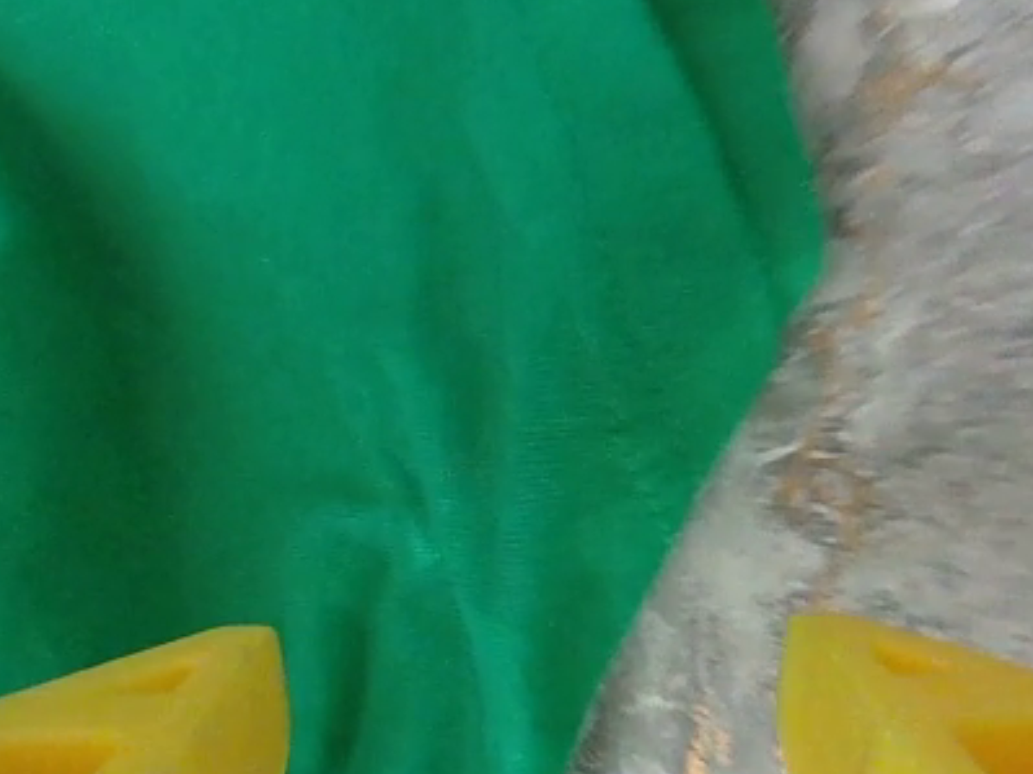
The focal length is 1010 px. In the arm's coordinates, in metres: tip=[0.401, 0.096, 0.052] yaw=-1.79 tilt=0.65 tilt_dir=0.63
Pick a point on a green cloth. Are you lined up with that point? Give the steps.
Green cloth: at (249, 179)
Spot straight below the gripper: (663, 570)
Gap right in the picture ≈ -0.061 m
Gap up in the picture ≈ 0.050 m
Picture right, in the arm's axes = (cos(yaw), sin(yaw)) = (cos(-1.79), sin(-1.79)) = (-0.217, -0.976)
Picture up, in the arm's axes = (-sin(yaw), cos(yaw)) = (0.976, -0.217)
Move = gap right × picture right + gap up × picture up = -0.061 × (-0.217, -0.976) + 0.050 × (0.976, -0.217) = (0.062, 0.049) m
New position = tip + move = (0.401, 0.096) + (0.062, 0.049) = (0.463, 0.145) m
Length of the move = √(0.062² + 0.049²) = 0.079 m
Lined up (within 0.02 m)? 0.079 ≥ 0.02, so no
